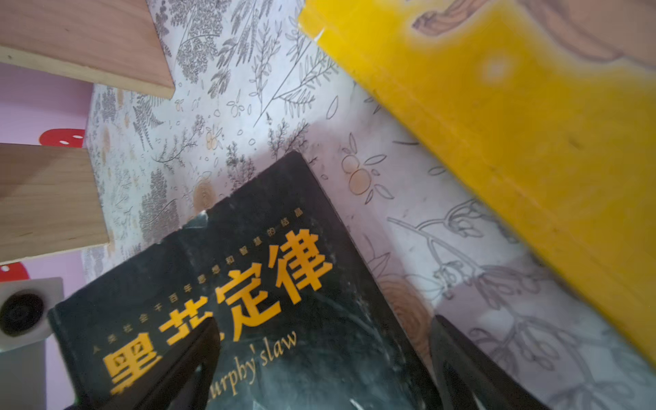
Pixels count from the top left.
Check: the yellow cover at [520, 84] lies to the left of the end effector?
no
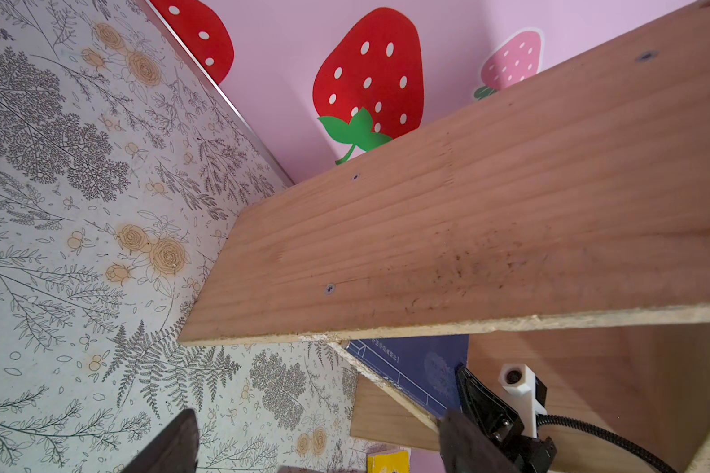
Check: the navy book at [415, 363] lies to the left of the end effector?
no
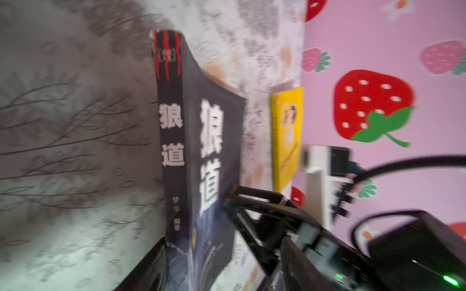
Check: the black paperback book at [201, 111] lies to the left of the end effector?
yes
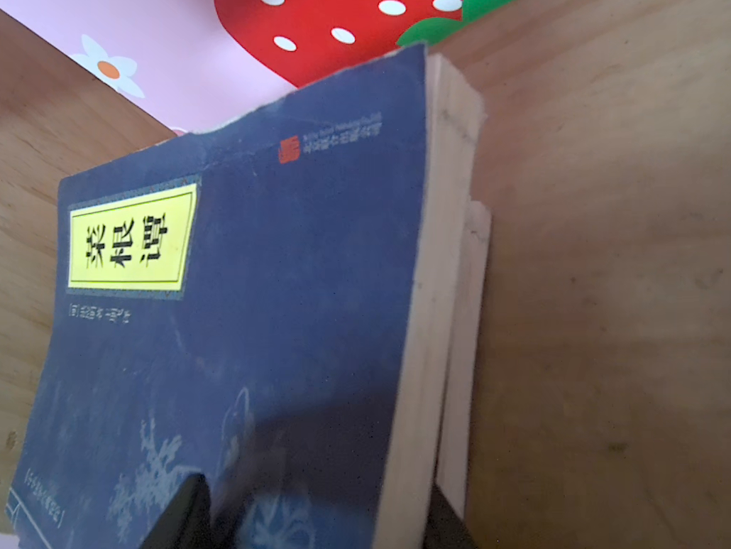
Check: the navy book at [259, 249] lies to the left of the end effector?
yes
